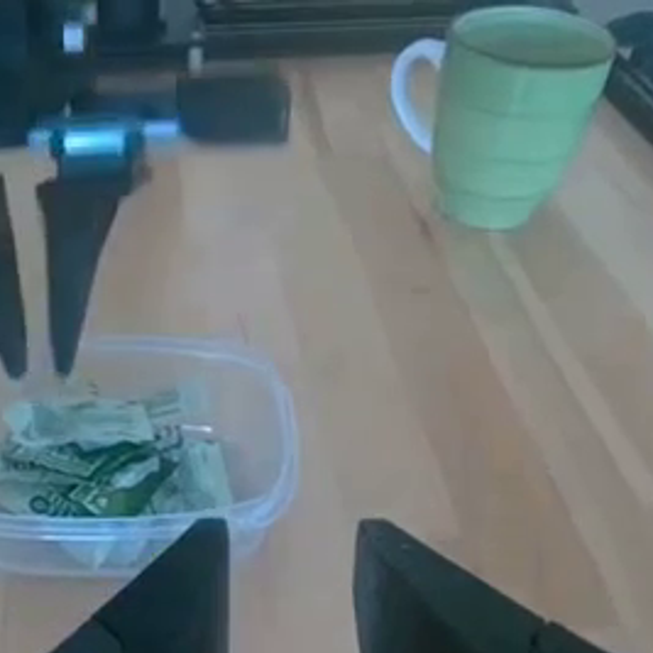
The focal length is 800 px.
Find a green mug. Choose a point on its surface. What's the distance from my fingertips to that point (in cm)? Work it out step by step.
Where the fingertips would meet: at (290, 574), depth ≈ 10.9 cm
Green mug: at (522, 62), depth ≈ 40.5 cm
Forward = object depth - fingertip depth = 40.5 - 10.9 = 29.6 cm
Right of the fingertips ≈ 14.8 cm
Down from the fingertips ≈ -21.2 cm
Distance = √(forward² + right² + down²) = √(29.6² + 14.8² + (-21.2)²) = 39.3 cm
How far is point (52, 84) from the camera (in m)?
0.243
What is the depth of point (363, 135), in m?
0.562
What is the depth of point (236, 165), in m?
0.535
